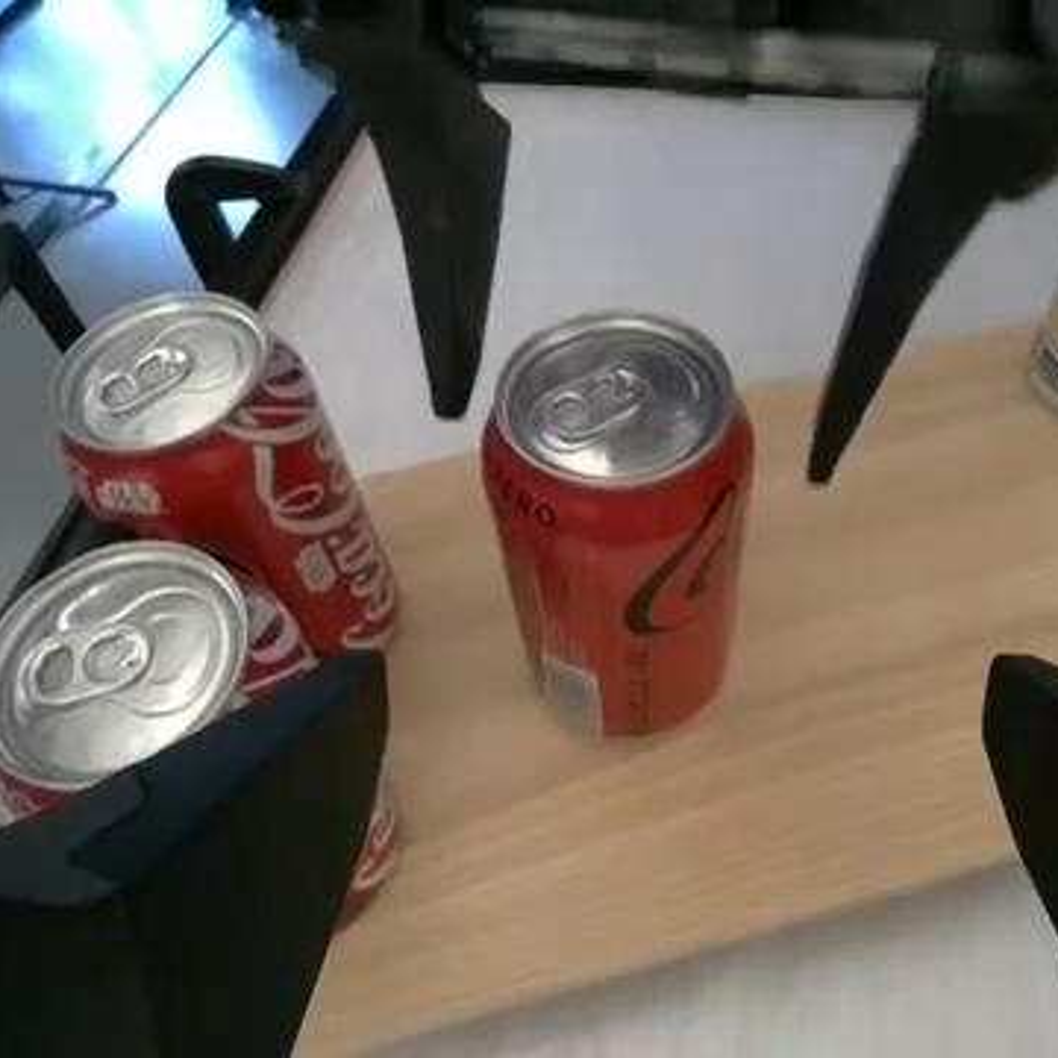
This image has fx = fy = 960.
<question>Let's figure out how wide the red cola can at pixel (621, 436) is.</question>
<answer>5.6 centimetres</answer>
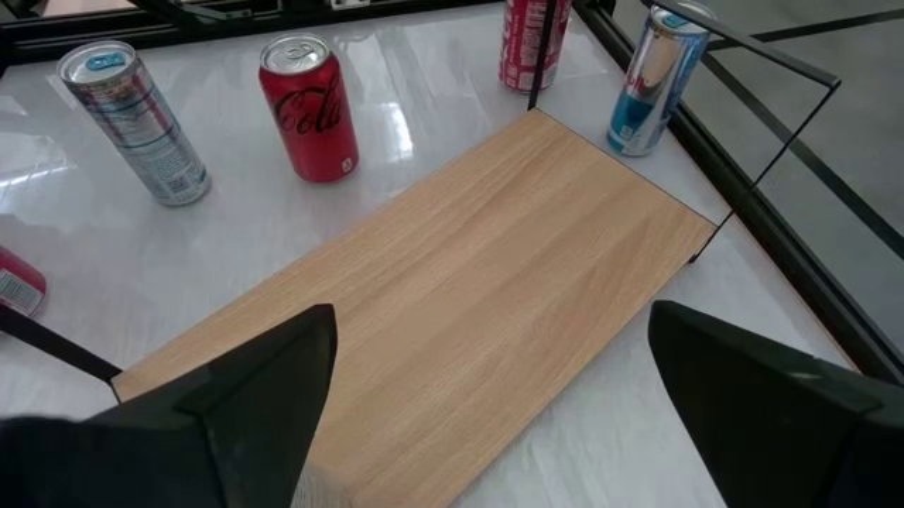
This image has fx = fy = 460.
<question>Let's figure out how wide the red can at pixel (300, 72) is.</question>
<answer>6.1 centimetres</answer>
